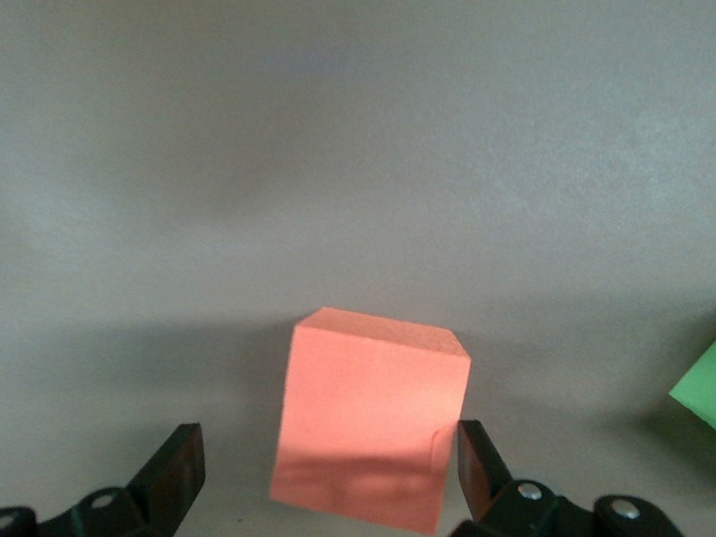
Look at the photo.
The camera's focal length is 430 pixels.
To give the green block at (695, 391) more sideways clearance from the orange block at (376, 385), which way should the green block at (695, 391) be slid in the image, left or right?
right
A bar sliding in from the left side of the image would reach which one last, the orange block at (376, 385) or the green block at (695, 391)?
the green block
